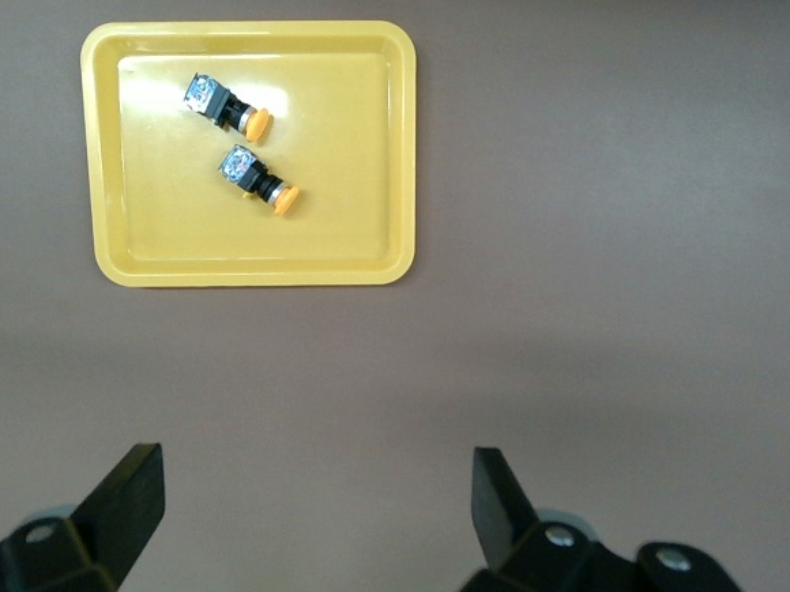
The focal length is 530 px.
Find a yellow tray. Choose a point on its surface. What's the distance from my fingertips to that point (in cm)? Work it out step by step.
Where the fingertips would meet: at (322, 459), depth ≈ 16.4 cm
Yellow tray: at (334, 80), depth ≈ 54.8 cm
Ahead = object depth − fingertip depth = 54.8 − 16.4 = 38.4 cm
Right of the fingertips ≈ -1.3 cm
Down from the fingertips ≈ -25.4 cm
Total distance = √(ahead² + right² + down²) = √(38.4² + (-1.3)² + (-25.4)²) = 46.1 cm
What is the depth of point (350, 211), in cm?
56.7
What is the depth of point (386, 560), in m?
0.62
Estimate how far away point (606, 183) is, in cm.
56.6
